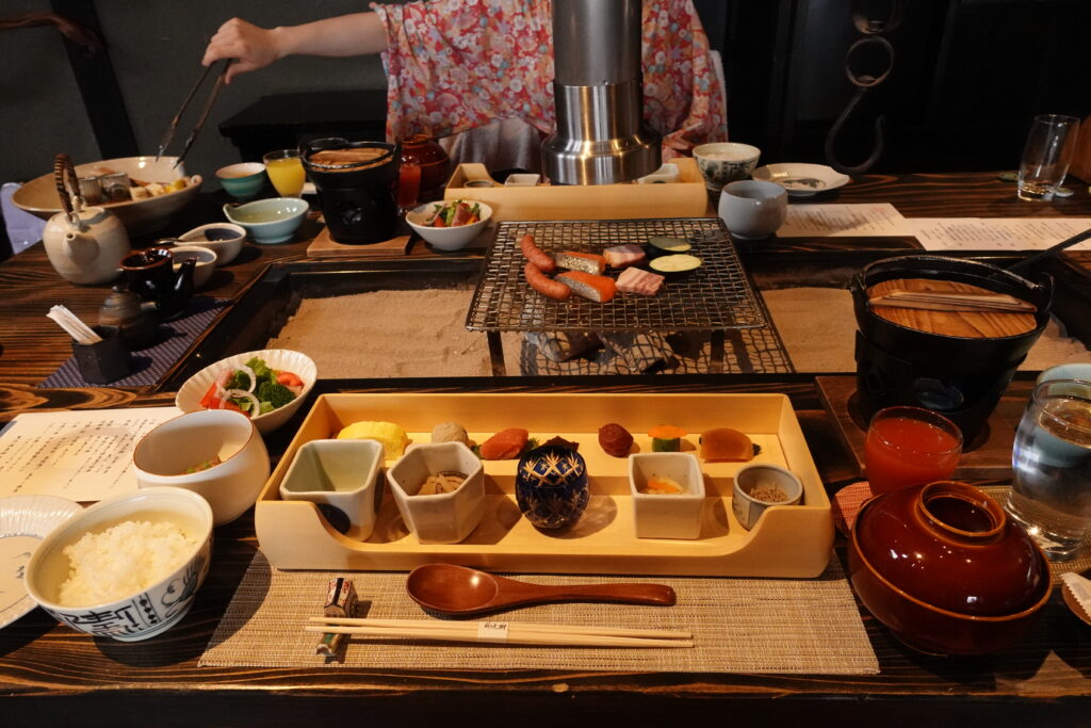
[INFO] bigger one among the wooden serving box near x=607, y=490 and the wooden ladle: the wooden serving box
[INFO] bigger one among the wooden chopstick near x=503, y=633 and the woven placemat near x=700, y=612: the woven placemat
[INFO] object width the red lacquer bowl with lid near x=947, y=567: 11 cm
